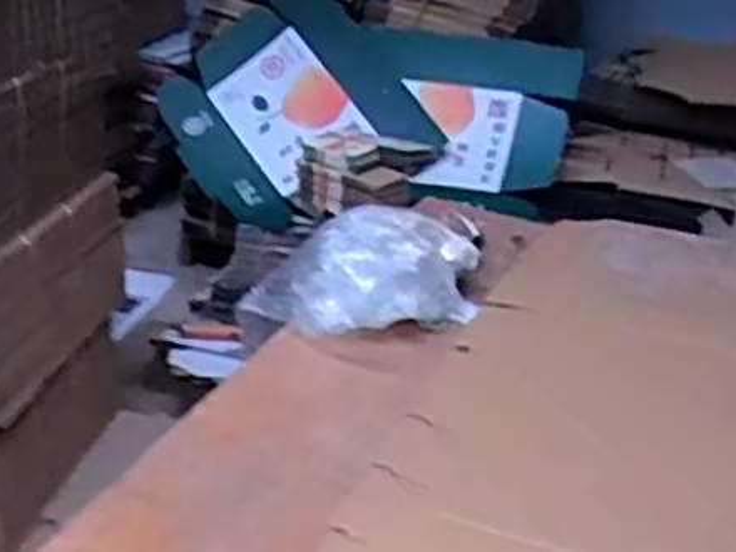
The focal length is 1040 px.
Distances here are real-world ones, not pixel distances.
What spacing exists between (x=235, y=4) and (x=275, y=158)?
0.506 meters

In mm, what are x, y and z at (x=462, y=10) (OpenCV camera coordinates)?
(230, -645, 2521)

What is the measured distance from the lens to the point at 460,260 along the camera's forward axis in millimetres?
1447

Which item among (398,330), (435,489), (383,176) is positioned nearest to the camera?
(435,489)

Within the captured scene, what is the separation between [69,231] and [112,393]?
0.461m

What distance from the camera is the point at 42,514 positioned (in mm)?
1868

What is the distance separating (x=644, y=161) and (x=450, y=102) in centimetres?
54.9

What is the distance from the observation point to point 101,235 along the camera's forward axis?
6.611 ft

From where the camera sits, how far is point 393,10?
102.93 inches

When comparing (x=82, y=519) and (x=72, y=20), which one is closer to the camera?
(x=82, y=519)

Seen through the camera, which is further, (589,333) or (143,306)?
(143,306)

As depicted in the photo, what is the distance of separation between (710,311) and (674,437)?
19.5 centimetres

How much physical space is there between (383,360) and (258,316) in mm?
188

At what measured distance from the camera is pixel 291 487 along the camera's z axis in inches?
44.87

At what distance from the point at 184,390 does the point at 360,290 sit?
4.439ft

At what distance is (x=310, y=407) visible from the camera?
4.077 ft

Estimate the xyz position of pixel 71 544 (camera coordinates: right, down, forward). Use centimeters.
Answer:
(-28.3, 25.6, 99.2)

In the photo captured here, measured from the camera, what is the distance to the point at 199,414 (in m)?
1.215

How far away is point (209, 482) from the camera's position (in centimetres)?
112.7

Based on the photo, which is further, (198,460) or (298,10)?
(298,10)

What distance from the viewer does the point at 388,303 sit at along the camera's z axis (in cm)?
132.3

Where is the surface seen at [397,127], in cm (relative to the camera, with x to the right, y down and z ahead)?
(7.5, -38.1, 266.7)

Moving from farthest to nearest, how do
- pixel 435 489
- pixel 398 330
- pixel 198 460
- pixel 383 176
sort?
pixel 383 176, pixel 398 330, pixel 198 460, pixel 435 489
